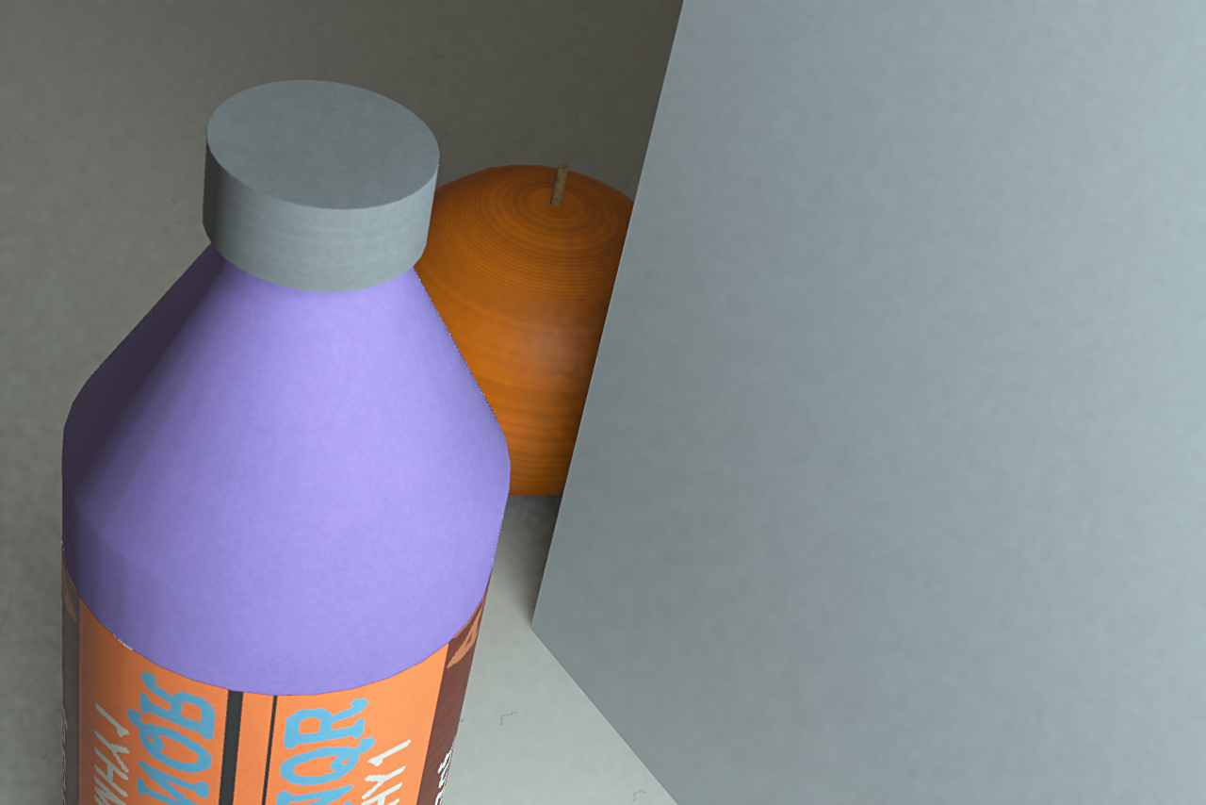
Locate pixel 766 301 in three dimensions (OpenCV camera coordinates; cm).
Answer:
(2.9, -1.8, 31.6)

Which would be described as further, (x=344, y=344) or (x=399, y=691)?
(x=399, y=691)

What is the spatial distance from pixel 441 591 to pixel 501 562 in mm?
175

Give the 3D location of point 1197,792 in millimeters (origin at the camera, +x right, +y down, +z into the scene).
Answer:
(89, 58, 267)

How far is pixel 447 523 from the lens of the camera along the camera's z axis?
0.828 feet

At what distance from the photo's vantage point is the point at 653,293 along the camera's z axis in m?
0.342

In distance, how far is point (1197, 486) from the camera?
252 millimetres

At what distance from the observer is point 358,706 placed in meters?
0.260

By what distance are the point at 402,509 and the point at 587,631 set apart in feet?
0.510

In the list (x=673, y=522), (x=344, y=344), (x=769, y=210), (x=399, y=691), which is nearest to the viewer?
(x=344, y=344)

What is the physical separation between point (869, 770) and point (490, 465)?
11.0cm

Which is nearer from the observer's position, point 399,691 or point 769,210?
point 399,691

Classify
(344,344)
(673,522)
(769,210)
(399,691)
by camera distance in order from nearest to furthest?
(344,344) < (399,691) < (769,210) < (673,522)

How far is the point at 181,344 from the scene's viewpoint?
0.241 meters

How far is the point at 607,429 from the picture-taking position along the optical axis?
1.205ft

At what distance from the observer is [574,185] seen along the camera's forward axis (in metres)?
0.423

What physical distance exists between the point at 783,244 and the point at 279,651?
0.115 meters

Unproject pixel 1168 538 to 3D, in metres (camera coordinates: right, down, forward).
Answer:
(0.082, 0.020, 0.259)

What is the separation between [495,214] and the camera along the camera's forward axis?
40.9cm

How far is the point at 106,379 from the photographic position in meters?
0.254

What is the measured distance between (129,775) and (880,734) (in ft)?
0.435

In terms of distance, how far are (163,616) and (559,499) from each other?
8.27 inches
